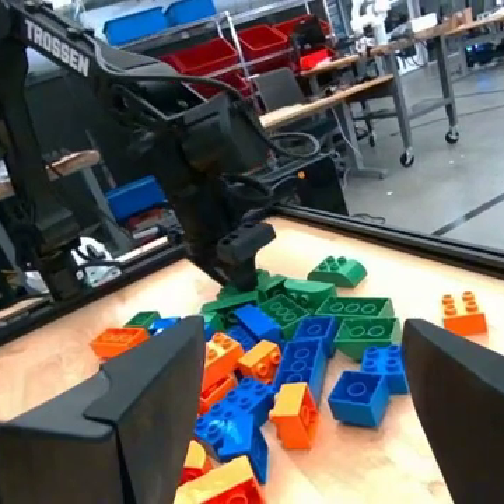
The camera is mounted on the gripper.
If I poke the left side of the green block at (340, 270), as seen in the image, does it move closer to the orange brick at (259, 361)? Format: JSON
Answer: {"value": "no"}
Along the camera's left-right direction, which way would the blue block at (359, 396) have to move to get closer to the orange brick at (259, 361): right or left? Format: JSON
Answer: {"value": "left"}
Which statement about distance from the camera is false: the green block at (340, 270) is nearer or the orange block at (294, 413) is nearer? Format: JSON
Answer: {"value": "the green block is nearer"}
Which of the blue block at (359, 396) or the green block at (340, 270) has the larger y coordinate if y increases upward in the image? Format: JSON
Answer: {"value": "the green block"}
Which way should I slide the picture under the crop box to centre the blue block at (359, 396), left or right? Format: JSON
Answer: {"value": "left"}
